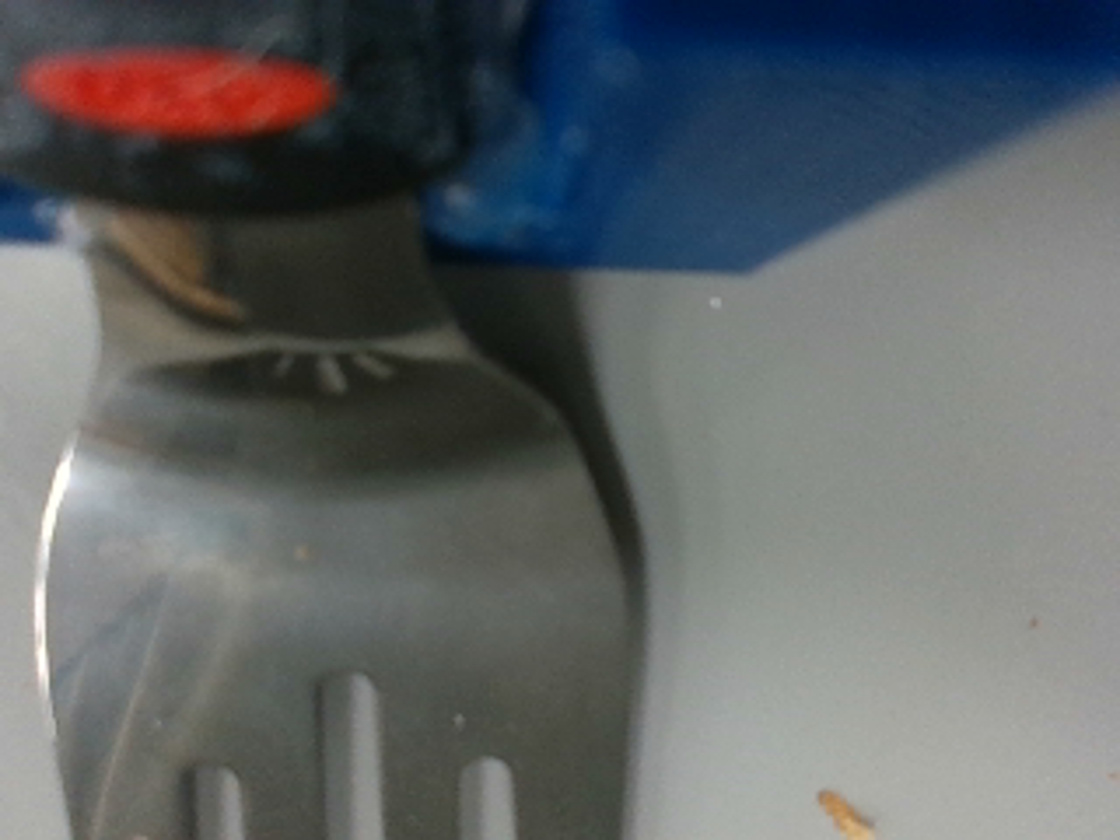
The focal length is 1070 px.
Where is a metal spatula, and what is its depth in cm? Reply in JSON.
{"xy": [334, 593], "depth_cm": 7.7}
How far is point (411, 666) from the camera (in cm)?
8.0
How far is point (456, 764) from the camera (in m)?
0.083
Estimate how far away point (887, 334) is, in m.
0.077
